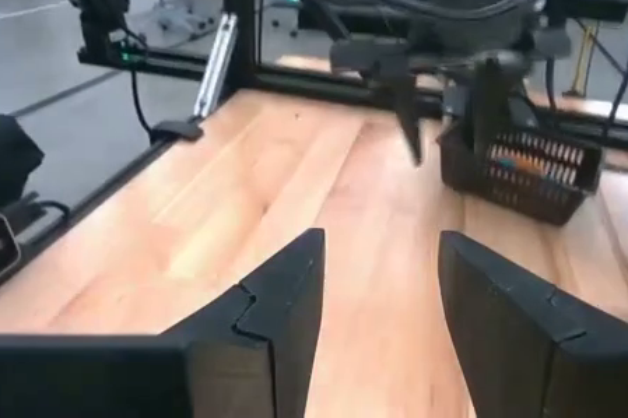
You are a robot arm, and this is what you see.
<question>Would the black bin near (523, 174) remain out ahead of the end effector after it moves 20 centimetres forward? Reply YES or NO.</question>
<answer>YES</answer>
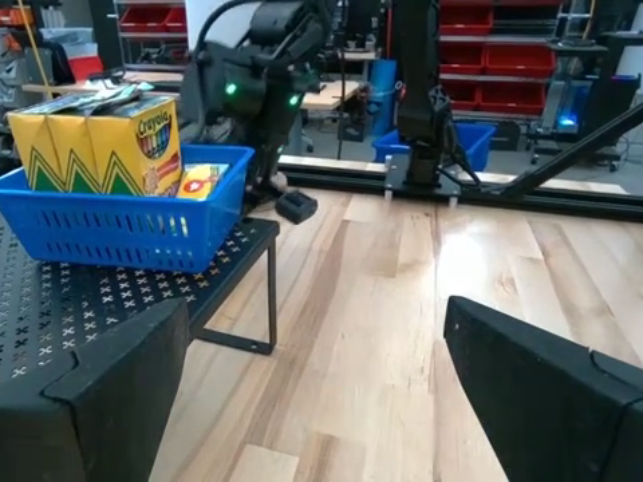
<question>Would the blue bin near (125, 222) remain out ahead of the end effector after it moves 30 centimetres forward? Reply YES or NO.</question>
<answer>NO</answer>
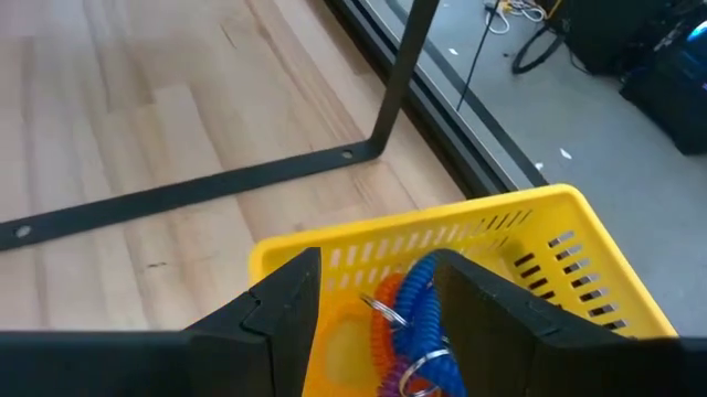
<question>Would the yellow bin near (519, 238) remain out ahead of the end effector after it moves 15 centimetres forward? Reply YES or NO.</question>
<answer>NO</answer>
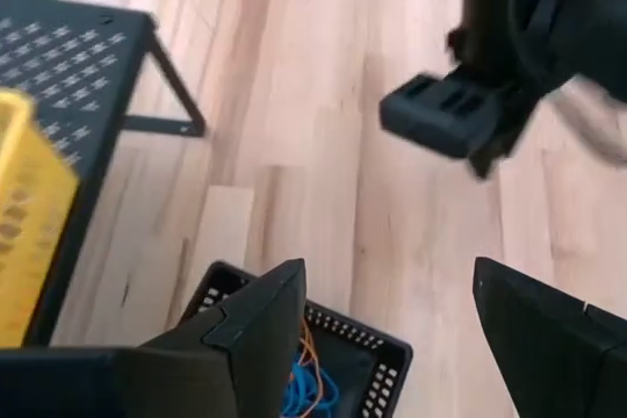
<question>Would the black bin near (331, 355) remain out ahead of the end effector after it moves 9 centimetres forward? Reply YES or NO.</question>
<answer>YES</answer>
